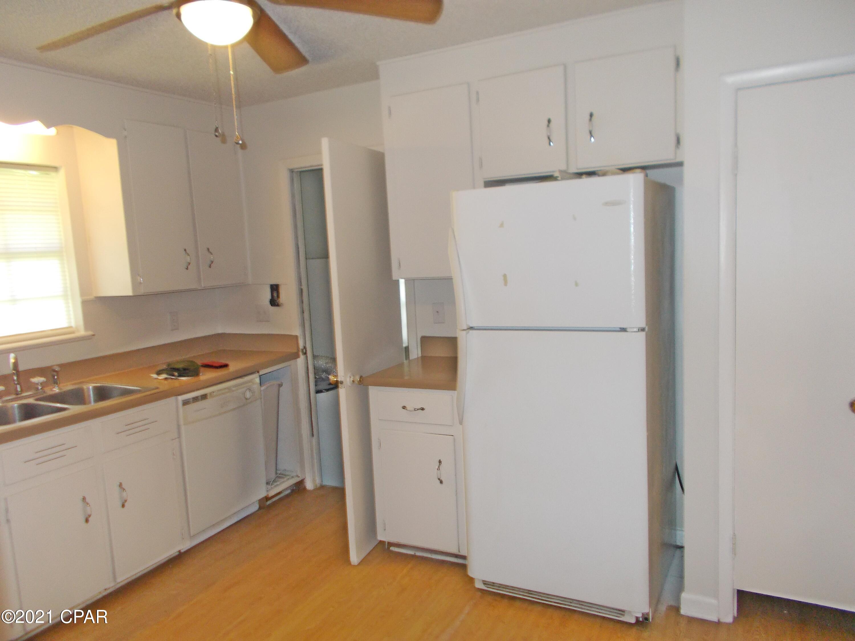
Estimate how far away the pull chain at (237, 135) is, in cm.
186.0
